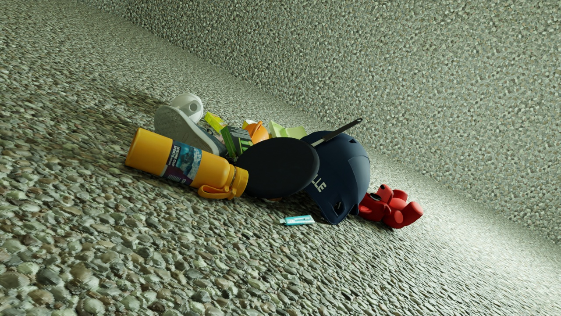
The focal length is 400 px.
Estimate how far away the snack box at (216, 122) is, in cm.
133.8
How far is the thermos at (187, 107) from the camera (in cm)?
124.3
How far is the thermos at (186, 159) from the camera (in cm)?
79.4
